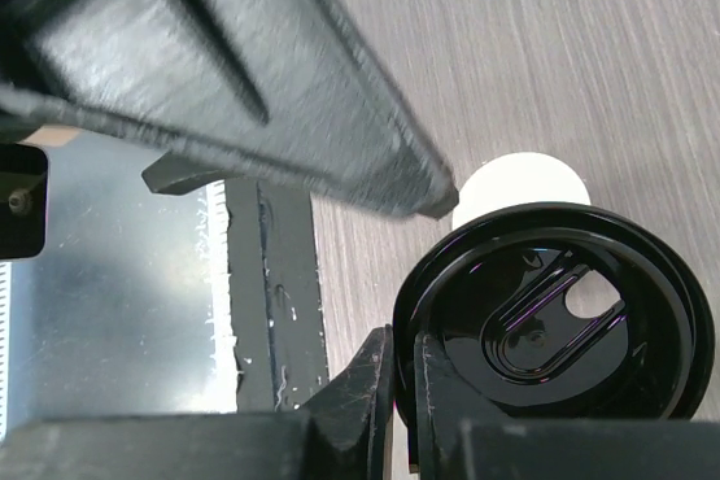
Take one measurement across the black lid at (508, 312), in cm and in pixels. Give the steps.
Actual size ≈ 8.6 cm
Edge pixels: (394, 316), (708, 307)
Apparent size = √((708 - 394)² + (316 - 307)²) = 314 px
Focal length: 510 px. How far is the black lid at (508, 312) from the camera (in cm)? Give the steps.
Depth = focal length · actual size / apparent size = 510 · 8.6 / 314 = 14.0 cm
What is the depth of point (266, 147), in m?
0.095
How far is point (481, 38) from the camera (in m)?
0.458
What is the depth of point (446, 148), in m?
0.455
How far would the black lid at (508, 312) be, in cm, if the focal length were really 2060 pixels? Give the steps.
Depth = focal length · actual size / apparent size = 2060 · 8.6 / 314 = 56.4 cm
